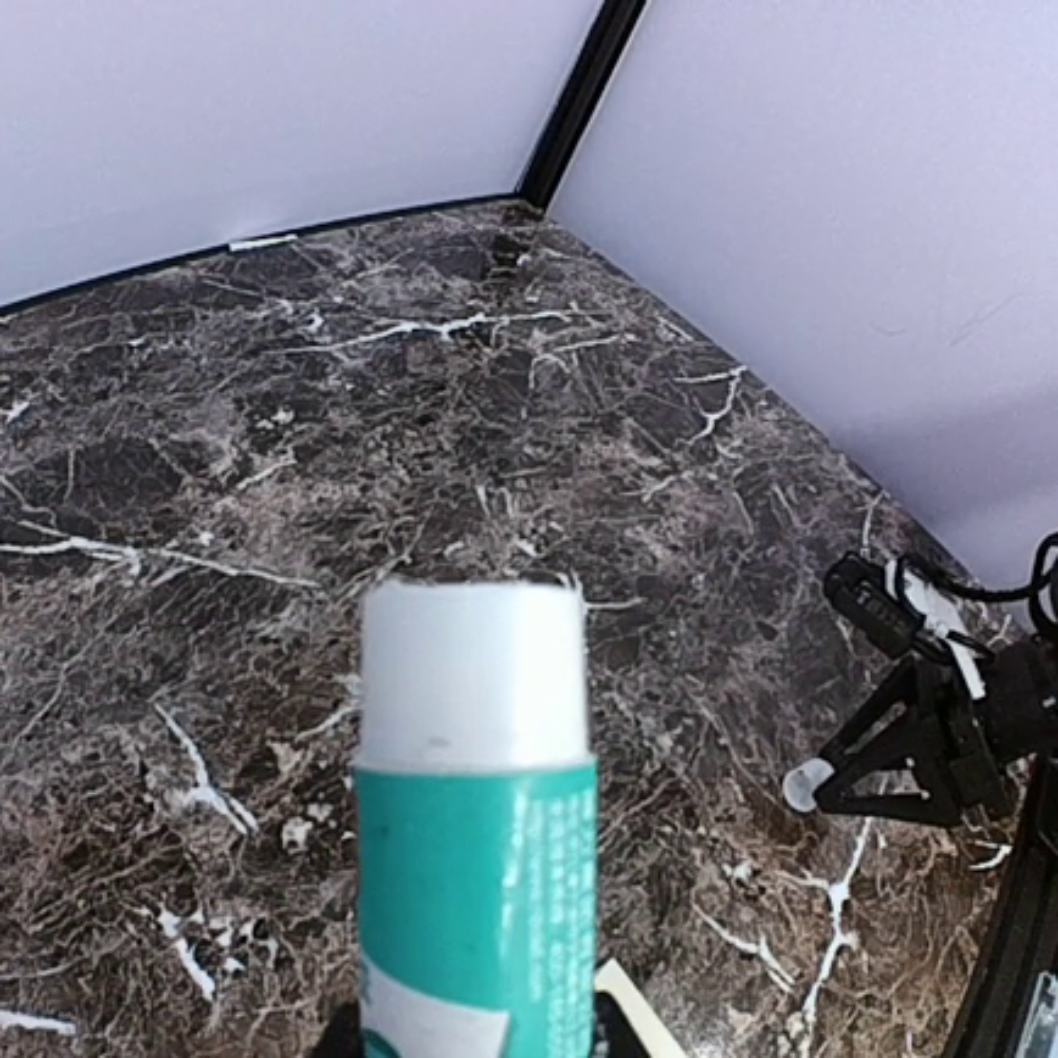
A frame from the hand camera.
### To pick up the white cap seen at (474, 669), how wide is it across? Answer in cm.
2.1 cm.

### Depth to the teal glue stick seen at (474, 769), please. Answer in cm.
7.2 cm.

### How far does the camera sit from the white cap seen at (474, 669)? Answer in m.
0.073 m.

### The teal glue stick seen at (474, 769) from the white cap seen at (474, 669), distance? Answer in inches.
0.3 in.

